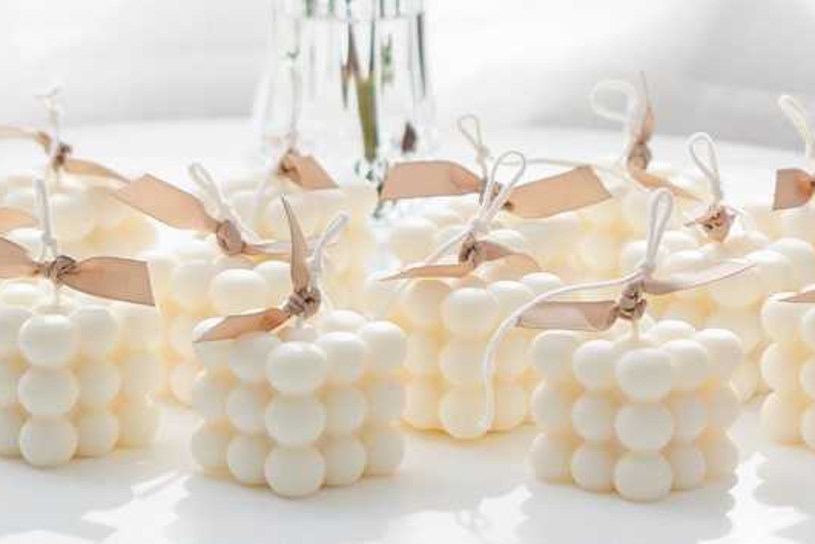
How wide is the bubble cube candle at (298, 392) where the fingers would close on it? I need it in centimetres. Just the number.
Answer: 6.0
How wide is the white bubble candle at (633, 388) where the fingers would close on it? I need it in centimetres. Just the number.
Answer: 5.6
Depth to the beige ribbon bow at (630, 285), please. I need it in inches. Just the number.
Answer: 30.3
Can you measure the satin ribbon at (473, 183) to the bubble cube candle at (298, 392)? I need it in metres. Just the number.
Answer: 0.136
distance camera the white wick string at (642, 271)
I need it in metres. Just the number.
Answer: 0.775
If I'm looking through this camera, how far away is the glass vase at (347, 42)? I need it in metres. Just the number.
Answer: 0.999
